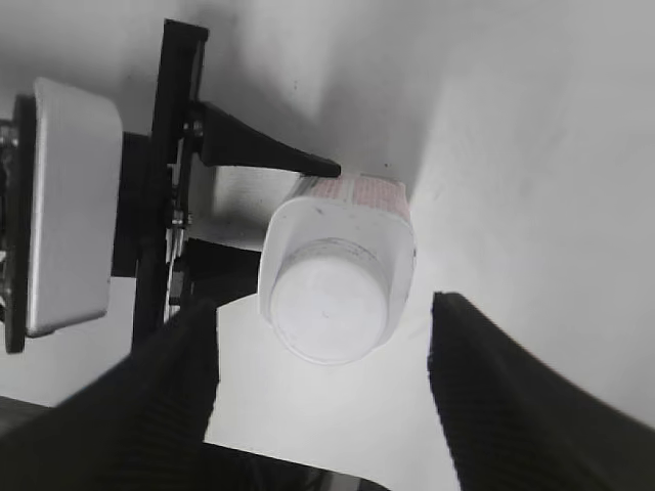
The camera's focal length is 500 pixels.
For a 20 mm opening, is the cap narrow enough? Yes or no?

no

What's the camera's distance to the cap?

about 161 mm

